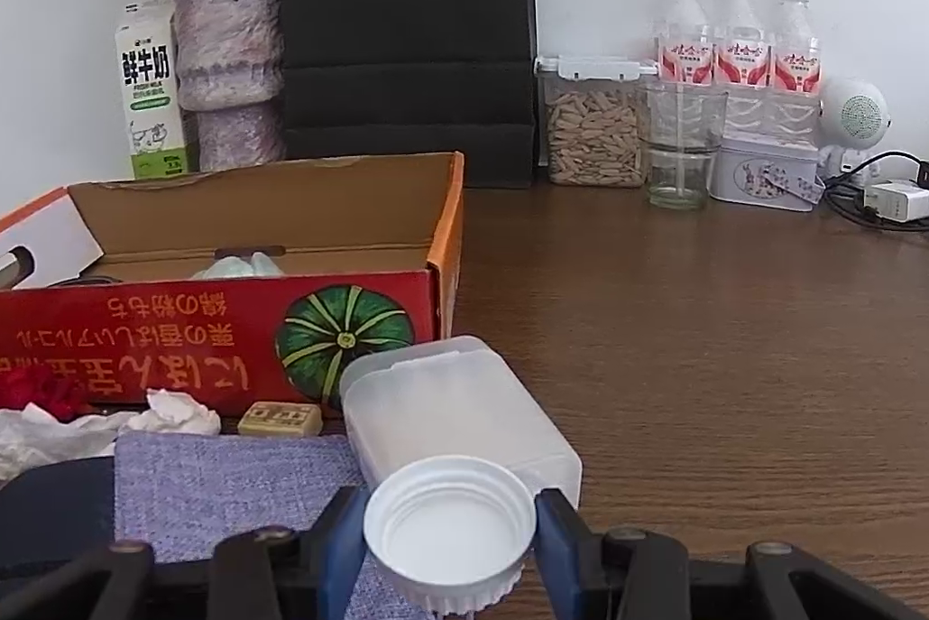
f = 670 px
With axes x right, y up, z backward, give the vector in mm that goes from the camera to the purple cloth pouch.
(-76, -52, -232)
